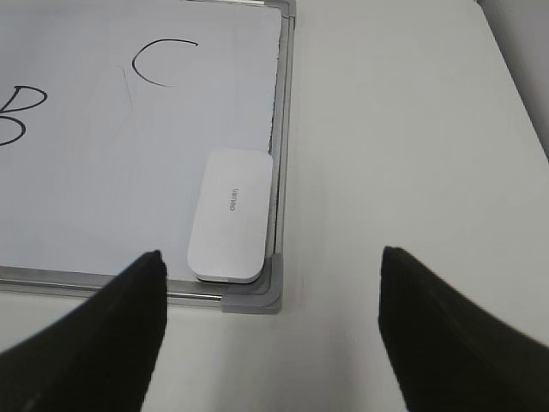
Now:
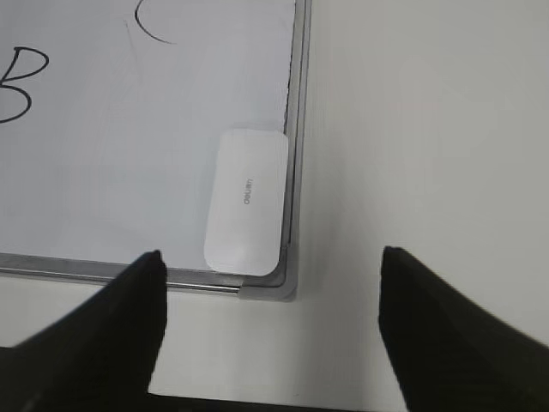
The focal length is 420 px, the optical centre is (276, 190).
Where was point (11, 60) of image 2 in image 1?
[10, 96]
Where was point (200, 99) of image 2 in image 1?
[189, 129]
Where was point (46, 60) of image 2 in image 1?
[44, 97]
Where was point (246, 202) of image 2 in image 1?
[232, 208]
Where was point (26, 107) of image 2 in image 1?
[19, 134]
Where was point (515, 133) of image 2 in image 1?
[483, 162]
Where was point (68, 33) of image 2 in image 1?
[68, 76]
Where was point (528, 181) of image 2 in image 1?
[502, 202]
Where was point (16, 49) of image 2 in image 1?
[17, 87]
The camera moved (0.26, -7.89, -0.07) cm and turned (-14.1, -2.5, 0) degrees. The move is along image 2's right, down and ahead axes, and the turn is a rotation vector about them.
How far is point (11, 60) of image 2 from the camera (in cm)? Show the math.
Match in image 1: (10, 96)
Lens distortion: small
Without the rotation = (10, 96) rotated by (14.1, 2.5, 0) degrees = (13, -17)
Parallax in y = -17 - 60 = -77 px
Pixels from centre = -17 - 190 = -207 px
Depth = (focal length * move down - pixels from centre * move ahead) / parallax = (420 * (-7.89) - (-207) * (-0.07)) / (-77) = (-3313.8 - 14.49) / (-77) = -3328.29 / (-77) = 43.2 cm
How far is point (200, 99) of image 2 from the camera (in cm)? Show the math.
Match in image 1: (189, 129)
Lens distortion: small
Without the rotation = (189, 129) rotated by (14.1, 2.5, 0) degrees = (203, 18)
Parallax in y = 18 - 99 = -81 px
Pixels from centre = 18 - 190 = -172 px
Depth = (focal length * move down - pixels from centre * move ahead) / parallax = (420 * (-7.89) - (-172) * (-0.07)) / (-81) = (-3313.8 - 12.04) / (-81) = -3325.84 / (-81) = 41.1 cm
